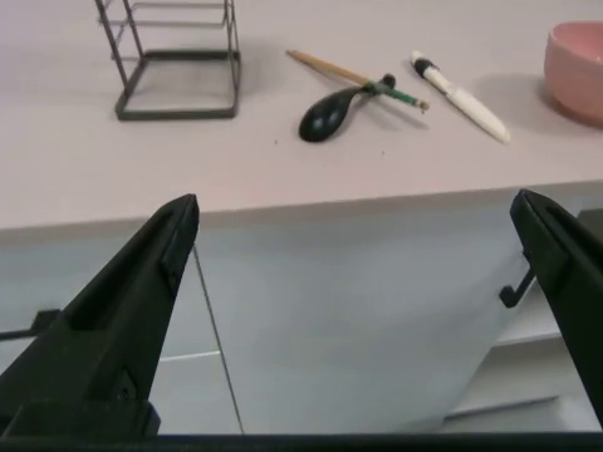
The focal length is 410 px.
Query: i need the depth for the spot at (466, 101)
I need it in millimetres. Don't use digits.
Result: four hundred forty millimetres
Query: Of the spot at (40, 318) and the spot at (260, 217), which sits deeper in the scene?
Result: the spot at (40, 318)
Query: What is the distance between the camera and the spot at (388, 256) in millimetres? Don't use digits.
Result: four hundred three millimetres
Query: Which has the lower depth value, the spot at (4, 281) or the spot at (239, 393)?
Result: the spot at (4, 281)
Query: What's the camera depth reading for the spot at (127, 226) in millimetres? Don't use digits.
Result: three hundred sixteen millimetres
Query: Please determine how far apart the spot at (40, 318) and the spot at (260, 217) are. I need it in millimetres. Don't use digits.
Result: two hundred thirty-eight millimetres
